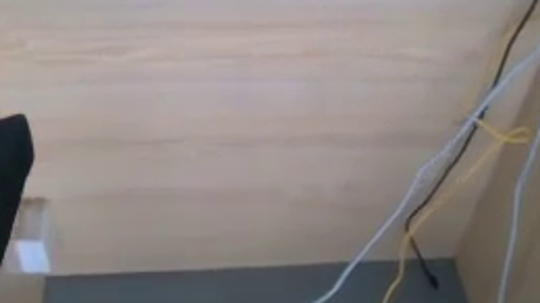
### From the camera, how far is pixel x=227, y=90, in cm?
It's roughly 89.3 cm from the lens.

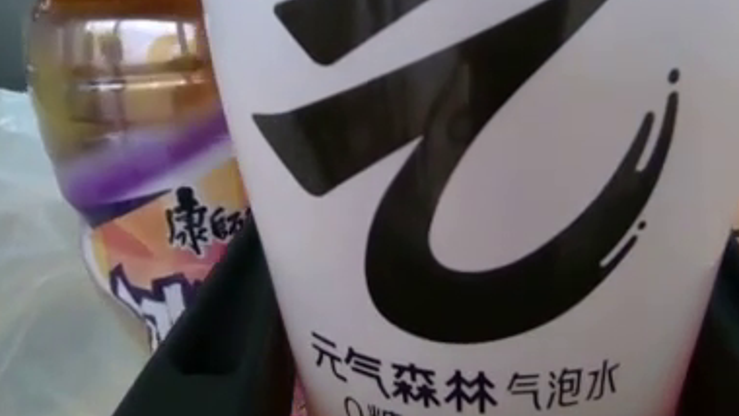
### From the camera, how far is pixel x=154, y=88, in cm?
It's roughly 10.5 cm from the lens.

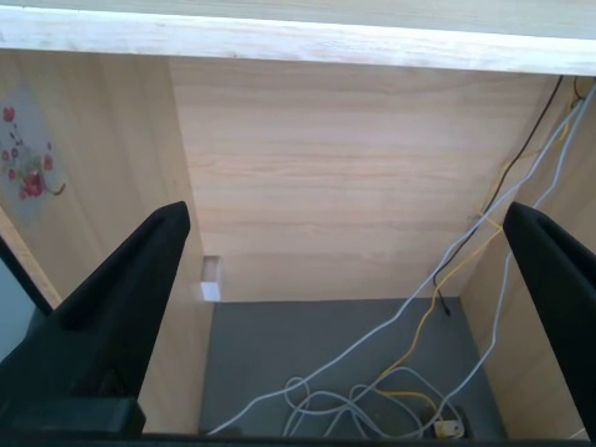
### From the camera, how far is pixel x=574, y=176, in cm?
It's roughly 73.6 cm from the lens.

